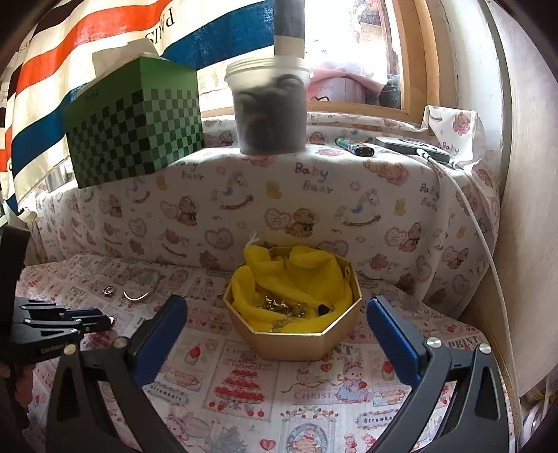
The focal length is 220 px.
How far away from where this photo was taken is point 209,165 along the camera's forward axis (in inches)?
7.98

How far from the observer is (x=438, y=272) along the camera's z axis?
0.745 ft

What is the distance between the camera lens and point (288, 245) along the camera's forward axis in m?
0.24

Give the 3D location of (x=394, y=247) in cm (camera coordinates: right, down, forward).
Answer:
(13.2, 1.4, 21.6)

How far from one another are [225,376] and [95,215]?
1.039 ft

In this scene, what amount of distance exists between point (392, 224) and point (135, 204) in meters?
0.31

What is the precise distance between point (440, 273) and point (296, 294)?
0.21 m

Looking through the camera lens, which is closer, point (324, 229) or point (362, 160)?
point (362, 160)

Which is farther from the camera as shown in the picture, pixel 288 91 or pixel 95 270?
pixel 95 270

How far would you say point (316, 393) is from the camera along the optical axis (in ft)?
0.42

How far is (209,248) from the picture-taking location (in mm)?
256

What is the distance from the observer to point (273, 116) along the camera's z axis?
187 millimetres

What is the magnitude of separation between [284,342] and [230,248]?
0.14m

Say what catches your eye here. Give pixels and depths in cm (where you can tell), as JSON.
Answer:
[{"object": "gold octagonal box", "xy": [296, 331]}, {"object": "green checkered box", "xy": [136, 132], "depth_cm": 16.5}, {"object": "white cable", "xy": [471, 213]}, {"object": "plastic tub", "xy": [269, 108], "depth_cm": 18.3}]

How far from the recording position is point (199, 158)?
0.21 meters

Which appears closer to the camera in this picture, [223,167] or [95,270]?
[223,167]

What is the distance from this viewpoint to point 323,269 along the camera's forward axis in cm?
21.1

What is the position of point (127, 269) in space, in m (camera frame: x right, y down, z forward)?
(-0.231, 0.053, 0.266)
